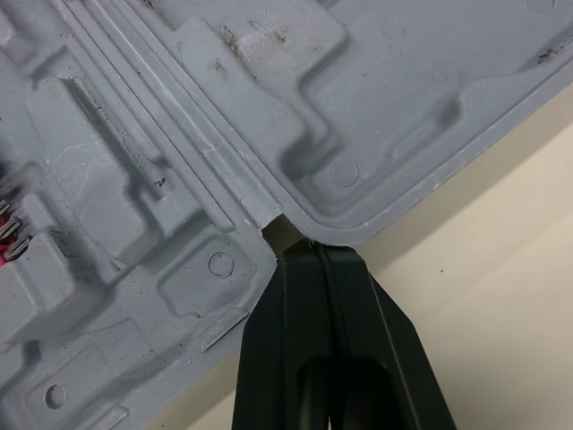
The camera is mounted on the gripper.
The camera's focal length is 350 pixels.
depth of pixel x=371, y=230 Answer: 8.5 cm
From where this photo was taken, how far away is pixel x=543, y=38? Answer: 9.5 cm
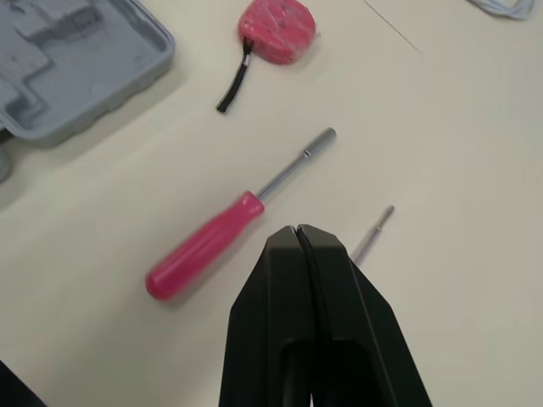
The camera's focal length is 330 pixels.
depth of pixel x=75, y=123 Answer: 20.4 cm
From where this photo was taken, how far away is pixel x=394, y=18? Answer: 33.7 cm
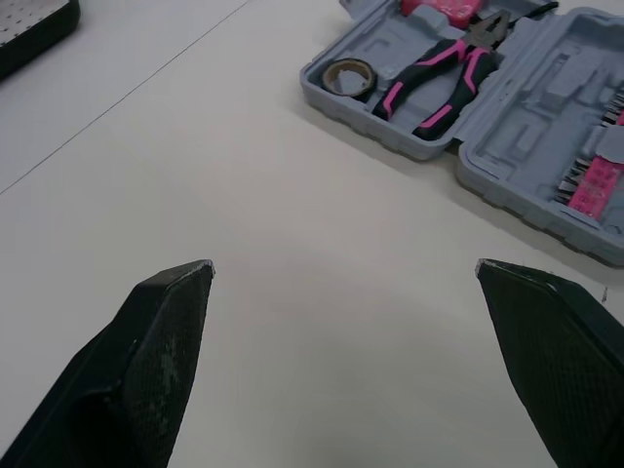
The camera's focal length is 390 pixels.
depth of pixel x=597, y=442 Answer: 6.0 cm
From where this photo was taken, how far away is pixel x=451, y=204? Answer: 24.1 cm
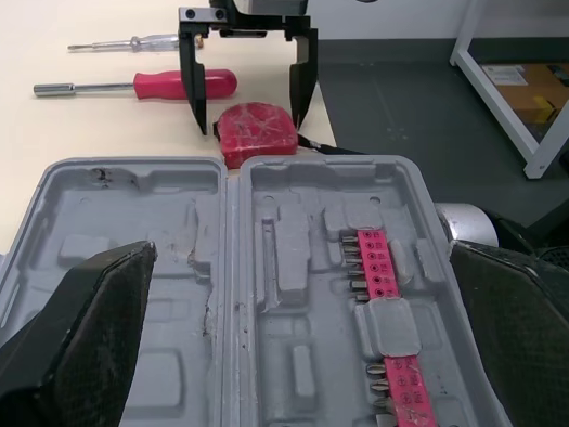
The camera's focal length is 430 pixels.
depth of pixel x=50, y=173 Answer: 26.5 cm
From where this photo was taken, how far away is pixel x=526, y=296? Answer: 7.4 cm
